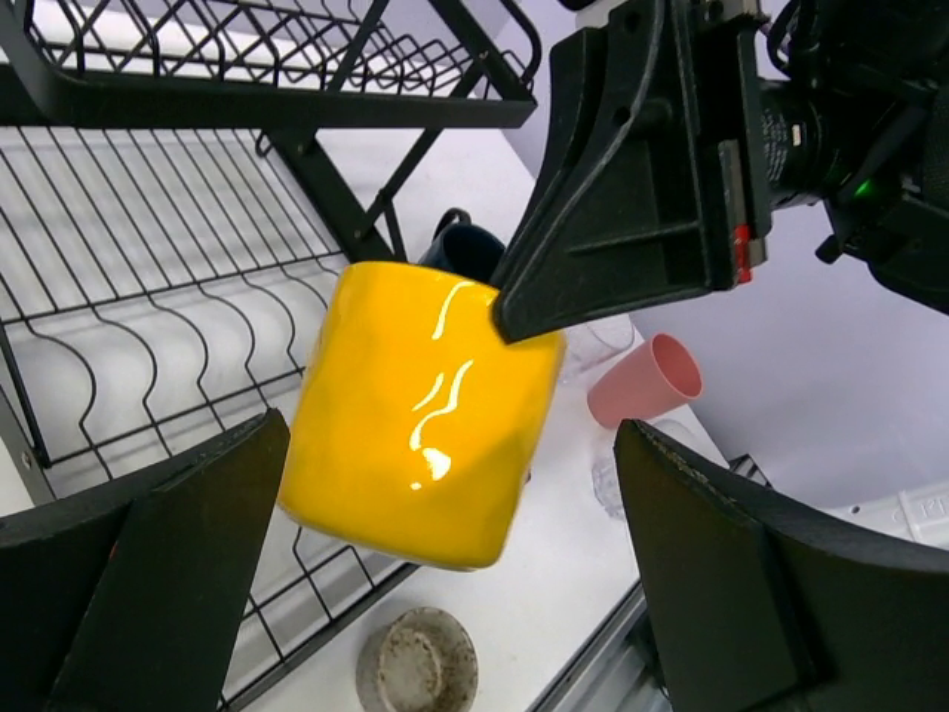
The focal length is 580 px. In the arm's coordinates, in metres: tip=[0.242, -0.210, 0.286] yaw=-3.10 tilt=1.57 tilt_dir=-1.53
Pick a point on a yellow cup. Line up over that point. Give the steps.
Yellow cup: pixel (423, 411)
Spot straight below the gripper: (394, 474)
Error right in the picture: about 0.002 m
Error up in the picture: about 0.016 m
Picture right, in the arm's axes = (cos(yaw), sin(yaw)) = (cos(-3.10), sin(-3.10)) = (-0.999, -0.042)
Picture up, in the arm's axes = (-sin(yaw), cos(yaw)) = (0.042, -0.999)
Move = error right * picture right + error up * picture up = 0.002 * (-0.999, -0.042) + 0.016 * (0.042, -0.999) = (-0.001, -0.016) m
Goal = tip + move = (0.242, -0.210) + (-0.001, -0.016) = (0.241, -0.226) m
Length of the move = sqrt((-0.001)^2 + (-0.016)^2) = 0.016 m
Already lined up (within 0.02 m)? 0.016 < 0.02, so yes
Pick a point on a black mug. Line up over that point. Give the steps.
Black mug: pixel (466, 251)
Spot straight below the gripper: (394, 474)
Error right in the picture: about 0.131 m
Error up in the picture: about 0.354 m
Picture right, in the arm's axes = (cos(yaw), sin(yaw)) = (cos(-3.10), sin(-3.10)) = (-0.999, -0.042)
Picture up, in the arm's axes = (-sin(yaw), cos(yaw)) = (0.042, -0.999)
Move = error right * picture right + error up * picture up = 0.131 * (-0.999, -0.042) + 0.354 * (0.042, -0.999) = (-0.116, -0.359) m
Goal = tip + move = (0.242, -0.210) + (-0.116, -0.359) = (0.126, -0.569) m
Length of the move = sqrt((-0.116)^2 + (-0.359)^2) = 0.377 m
Already lined up (within 0.02 m)? 0.377 >= 0.02, so no
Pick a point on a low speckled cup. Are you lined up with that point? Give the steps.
Low speckled cup: pixel (417, 666)
Spot straight below the gripper: (394, 474)
Error right in the picture: about 0.144 m
Error up in the picture: about 0.005 m (measured in the arm's xy plane; from this camera angle, the point appears below the landing spot)
Picture right, in the arm's axes = (cos(yaw), sin(yaw)) = (cos(-3.10), sin(-3.10)) = (-0.999, -0.042)
Picture up, in the arm's axes = (-sin(yaw), cos(yaw)) = (0.042, -0.999)
Move = error right * picture right + error up * picture up = 0.144 * (-0.999, -0.042) + 0.005 * (0.042, -0.999) = (-0.144, -0.011) m
Goal = tip + move = (0.242, -0.210) + (-0.144, -0.011) = (0.098, -0.221) m
Length of the move = sqrt((-0.144)^2 + (-0.011)^2) = 0.144 m
Lined up (within 0.02 m)? 0.144 >= 0.02, so no
